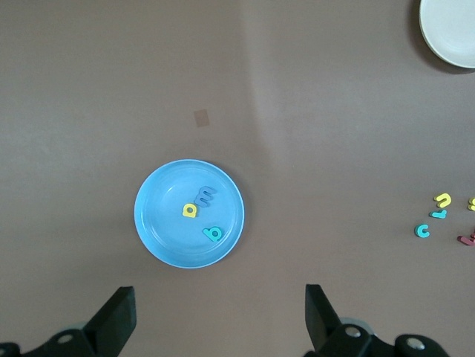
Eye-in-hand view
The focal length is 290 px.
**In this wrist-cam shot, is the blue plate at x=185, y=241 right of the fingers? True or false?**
false

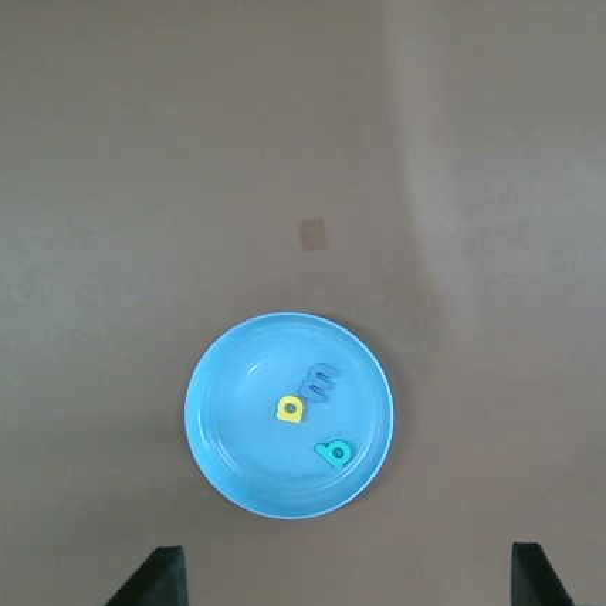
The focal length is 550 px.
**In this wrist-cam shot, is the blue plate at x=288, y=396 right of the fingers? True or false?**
false

